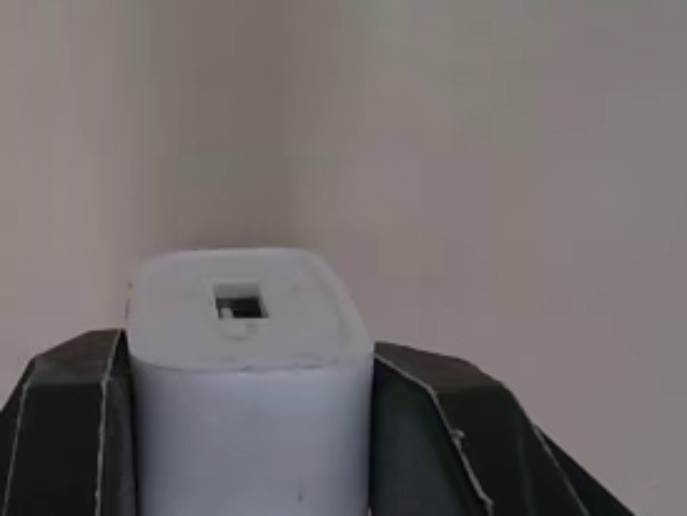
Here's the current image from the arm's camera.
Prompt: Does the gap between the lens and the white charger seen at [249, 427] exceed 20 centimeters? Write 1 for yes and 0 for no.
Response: 0

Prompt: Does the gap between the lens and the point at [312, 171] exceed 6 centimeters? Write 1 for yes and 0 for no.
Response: 1

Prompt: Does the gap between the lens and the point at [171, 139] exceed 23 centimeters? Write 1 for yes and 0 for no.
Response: 0

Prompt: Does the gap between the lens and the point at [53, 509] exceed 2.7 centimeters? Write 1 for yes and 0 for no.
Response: 1

